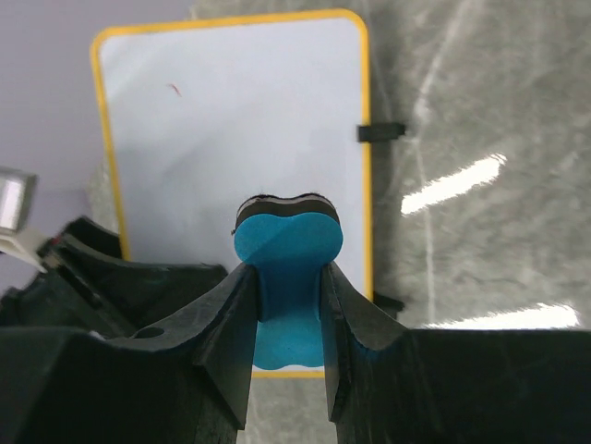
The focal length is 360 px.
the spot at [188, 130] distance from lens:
28 cm.
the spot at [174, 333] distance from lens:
7 cm.
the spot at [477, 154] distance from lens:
26 cm.
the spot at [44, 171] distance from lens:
71 cm.
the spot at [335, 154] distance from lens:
28 cm.
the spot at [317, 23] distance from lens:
27 cm.
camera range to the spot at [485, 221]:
26 cm.
